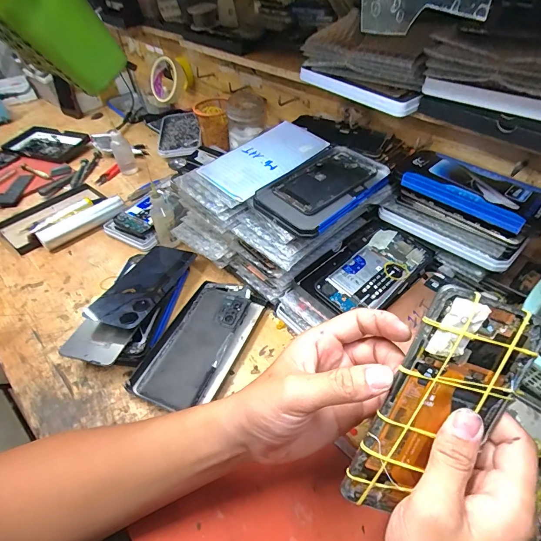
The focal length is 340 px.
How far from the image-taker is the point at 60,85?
88.6 centimetres

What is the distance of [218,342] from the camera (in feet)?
1.362

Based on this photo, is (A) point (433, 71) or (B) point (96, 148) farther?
(B) point (96, 148)

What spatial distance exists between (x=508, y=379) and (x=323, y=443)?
134 mm

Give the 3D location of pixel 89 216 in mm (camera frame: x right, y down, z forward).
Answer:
(-301, -90, 571)

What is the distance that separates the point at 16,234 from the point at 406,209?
608mm

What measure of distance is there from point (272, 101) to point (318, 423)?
0.584 metres

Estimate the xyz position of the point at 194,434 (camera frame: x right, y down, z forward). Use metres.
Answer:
(-0.057, 0.124, 0.259)

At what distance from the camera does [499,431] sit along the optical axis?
0.740 feet

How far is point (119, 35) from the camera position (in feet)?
2.768

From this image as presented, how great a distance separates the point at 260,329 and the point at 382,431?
0.784ft

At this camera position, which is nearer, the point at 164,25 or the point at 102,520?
the point at 102,520

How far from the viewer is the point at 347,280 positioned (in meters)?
0.429

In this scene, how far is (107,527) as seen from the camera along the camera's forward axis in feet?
0.866

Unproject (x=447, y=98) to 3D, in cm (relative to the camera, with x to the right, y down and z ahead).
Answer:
(18.3, -17.8, 35.5)

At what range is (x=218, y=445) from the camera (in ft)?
0.835

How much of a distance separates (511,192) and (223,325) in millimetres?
378

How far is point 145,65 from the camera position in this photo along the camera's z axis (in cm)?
91.8

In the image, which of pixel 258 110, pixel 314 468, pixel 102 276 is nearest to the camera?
pixel 314 468

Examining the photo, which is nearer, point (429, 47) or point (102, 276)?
point (429, 47)

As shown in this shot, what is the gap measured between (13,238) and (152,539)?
1.655ft

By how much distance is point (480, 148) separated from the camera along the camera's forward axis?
1.413ft

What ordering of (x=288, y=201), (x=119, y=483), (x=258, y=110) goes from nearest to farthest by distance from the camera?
(x=119, y=483), (x=288, y=201), (x=258, y=110)
